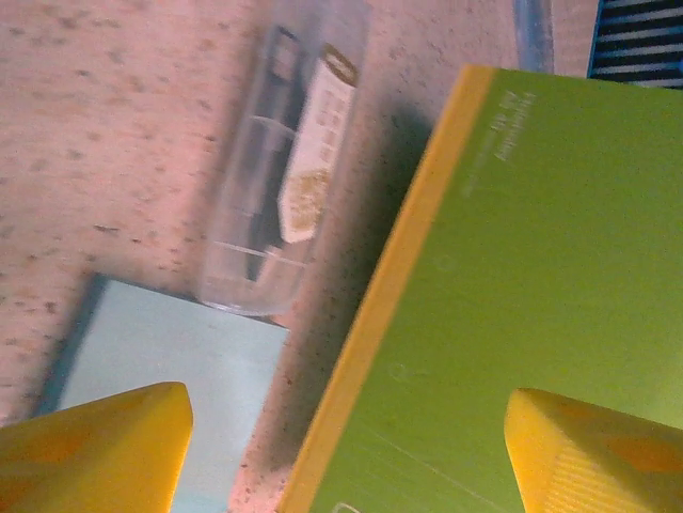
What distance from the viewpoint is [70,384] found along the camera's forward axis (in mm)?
118

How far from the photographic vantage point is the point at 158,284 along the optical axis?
13.7cm

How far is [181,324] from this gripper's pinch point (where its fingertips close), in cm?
7.2

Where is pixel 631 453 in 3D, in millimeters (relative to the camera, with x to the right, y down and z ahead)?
(48, 32, 67)

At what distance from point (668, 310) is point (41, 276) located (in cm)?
19.4

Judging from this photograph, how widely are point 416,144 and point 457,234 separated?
3.54 inches

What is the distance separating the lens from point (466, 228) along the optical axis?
16.6cm

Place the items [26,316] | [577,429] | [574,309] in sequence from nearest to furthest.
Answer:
[577,429] → [26,316] → [574,309]

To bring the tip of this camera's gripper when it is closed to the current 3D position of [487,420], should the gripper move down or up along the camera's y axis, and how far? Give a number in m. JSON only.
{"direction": "down", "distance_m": 0.028}

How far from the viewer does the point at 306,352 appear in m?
0.20

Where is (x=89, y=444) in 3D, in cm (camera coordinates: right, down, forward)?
(-4.0, 3.0, 6.6)

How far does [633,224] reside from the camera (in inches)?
5.67

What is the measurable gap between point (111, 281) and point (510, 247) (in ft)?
0.45

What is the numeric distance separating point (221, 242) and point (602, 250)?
0.14 meters

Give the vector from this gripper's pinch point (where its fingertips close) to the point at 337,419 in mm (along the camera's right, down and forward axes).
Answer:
(-3, 35, 84)

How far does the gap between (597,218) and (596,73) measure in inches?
19.32

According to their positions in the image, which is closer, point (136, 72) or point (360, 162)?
point (136, 72)

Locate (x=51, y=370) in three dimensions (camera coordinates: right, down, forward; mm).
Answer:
(-84, 33, 118)

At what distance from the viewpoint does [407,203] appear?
0.578ft

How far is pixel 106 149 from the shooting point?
0.12m

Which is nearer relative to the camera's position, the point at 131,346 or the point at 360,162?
the point at 131,346

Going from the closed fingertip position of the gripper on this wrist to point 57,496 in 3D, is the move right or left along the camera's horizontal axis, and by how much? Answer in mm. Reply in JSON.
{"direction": "left", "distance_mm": 39}

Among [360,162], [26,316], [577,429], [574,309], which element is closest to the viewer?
[577,429]

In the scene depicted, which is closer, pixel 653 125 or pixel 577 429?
pixel 577 429

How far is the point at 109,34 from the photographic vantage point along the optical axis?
11.3 cm

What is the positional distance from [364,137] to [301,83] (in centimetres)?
5.8

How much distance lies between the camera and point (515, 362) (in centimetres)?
15.4
